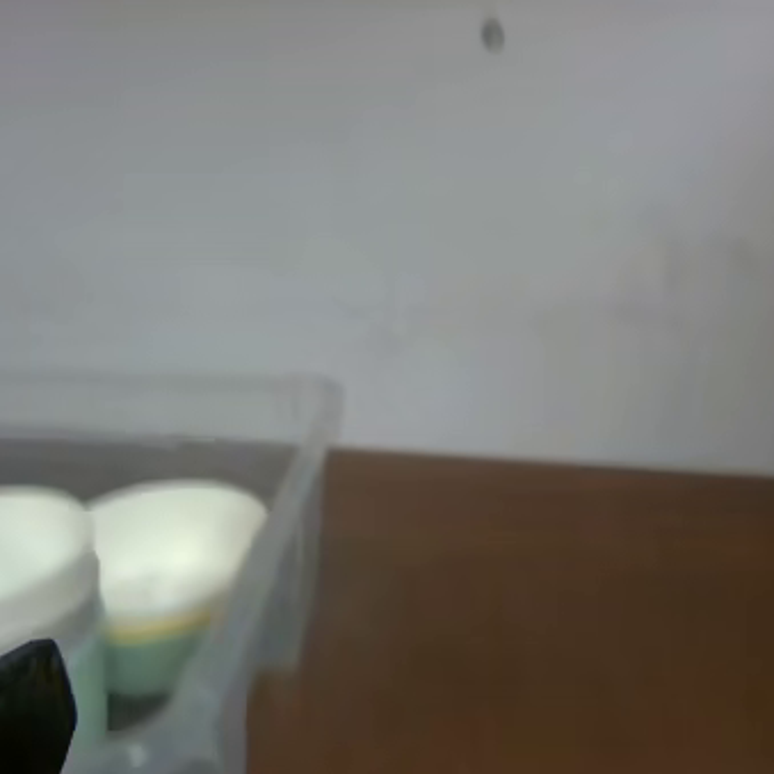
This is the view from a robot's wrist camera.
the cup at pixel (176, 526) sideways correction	14.3 cm left
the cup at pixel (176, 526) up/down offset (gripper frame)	16.2 cm down
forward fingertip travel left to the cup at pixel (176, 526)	27.8 cm
